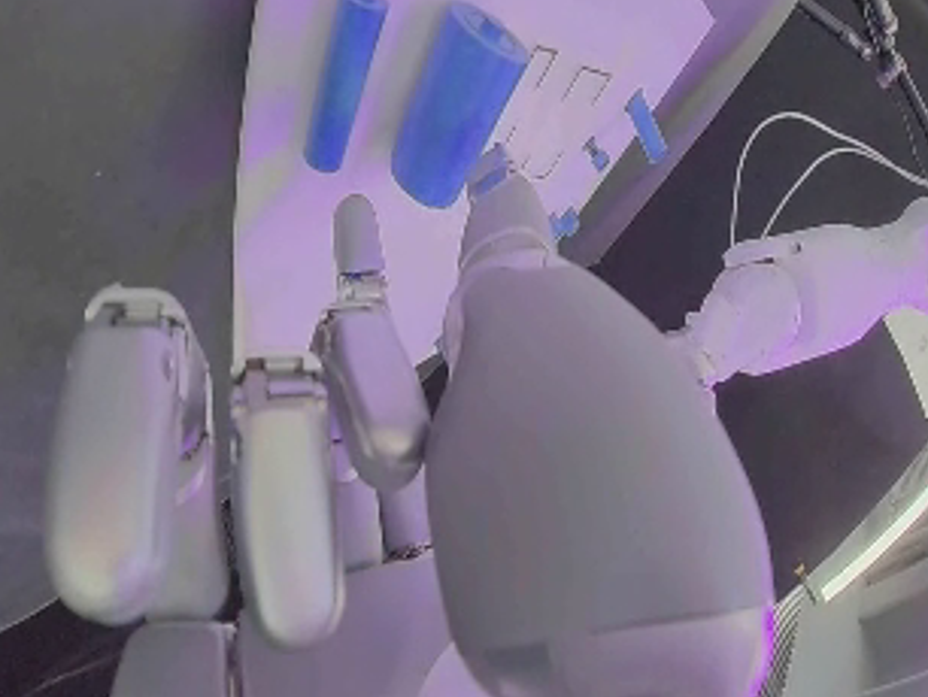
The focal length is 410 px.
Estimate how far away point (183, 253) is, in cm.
13.2
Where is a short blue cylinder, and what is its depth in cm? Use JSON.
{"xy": [471, 71], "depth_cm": 12.2}
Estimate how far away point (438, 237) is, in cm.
25.1
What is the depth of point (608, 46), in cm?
21.1
